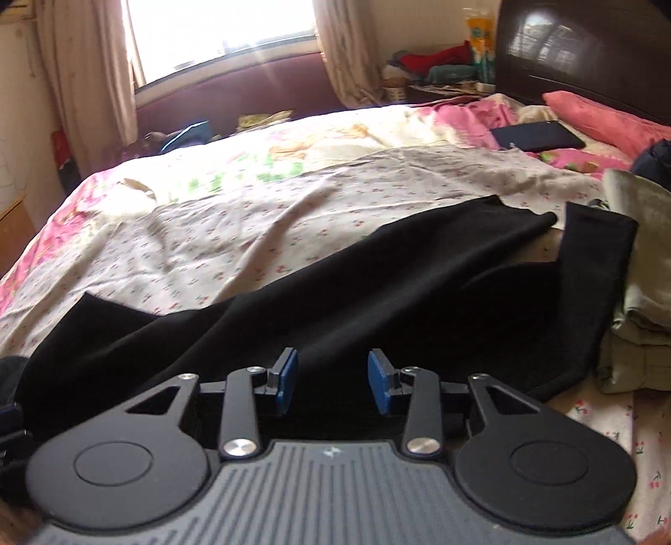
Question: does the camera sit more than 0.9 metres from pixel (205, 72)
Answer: yes

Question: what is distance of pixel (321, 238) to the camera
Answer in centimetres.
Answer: 37.7 centimetres

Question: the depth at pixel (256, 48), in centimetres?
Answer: 164.9 centimetres

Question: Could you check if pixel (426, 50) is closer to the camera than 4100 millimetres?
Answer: yes

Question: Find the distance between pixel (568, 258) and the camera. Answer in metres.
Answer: 0.231 metres

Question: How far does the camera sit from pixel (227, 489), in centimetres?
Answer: 4.3 centimetres

